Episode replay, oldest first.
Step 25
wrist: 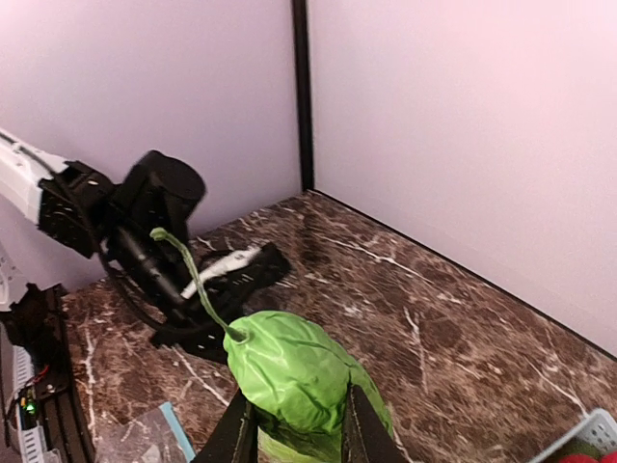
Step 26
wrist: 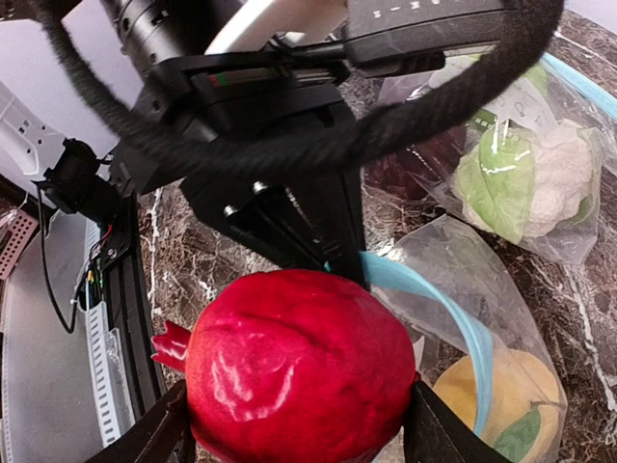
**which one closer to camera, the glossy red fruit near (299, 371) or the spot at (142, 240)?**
Going with the glossy red fruit near (299, 371).

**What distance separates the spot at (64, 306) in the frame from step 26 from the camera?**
Somewhere near 42.8 cm.

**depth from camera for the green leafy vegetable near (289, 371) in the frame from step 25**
It's roughly 8.3 cm from the lens.

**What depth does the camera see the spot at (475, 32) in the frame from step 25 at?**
It's 43.4 cm away.

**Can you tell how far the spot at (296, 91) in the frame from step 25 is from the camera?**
Approximately 83.4 cm.

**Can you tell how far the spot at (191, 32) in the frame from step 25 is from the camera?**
The spot at (191, 32) in the frame from step 25 sits about 59.3 cm away.

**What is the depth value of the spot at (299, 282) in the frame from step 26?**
9.3 cm or so.

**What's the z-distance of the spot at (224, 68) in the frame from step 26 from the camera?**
I'd estimate 8.8 cm.

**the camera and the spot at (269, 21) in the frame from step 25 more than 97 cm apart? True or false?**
false

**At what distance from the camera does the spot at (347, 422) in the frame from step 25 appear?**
Maybe 7.8 cm.

